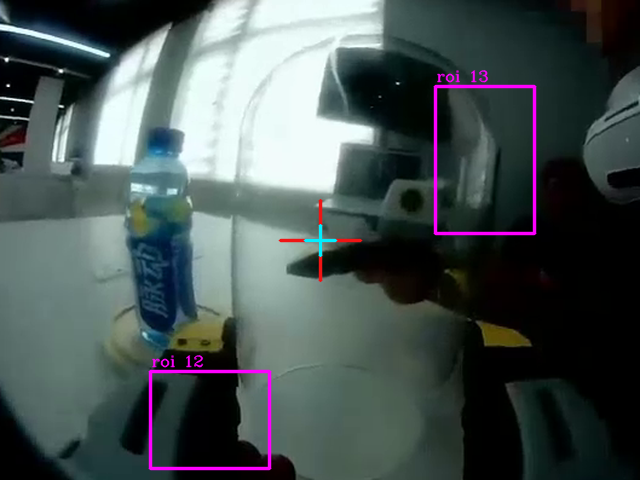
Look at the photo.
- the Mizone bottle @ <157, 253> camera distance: 190 millimetres
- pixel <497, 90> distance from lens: 901 millimetres
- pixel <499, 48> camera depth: 846 millimetres
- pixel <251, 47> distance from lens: 1516 millimetres
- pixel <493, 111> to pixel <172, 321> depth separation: 735 millimetres
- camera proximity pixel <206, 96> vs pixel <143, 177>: Pixel <143, 177>
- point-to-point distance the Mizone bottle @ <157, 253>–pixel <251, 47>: 2020 millimetres
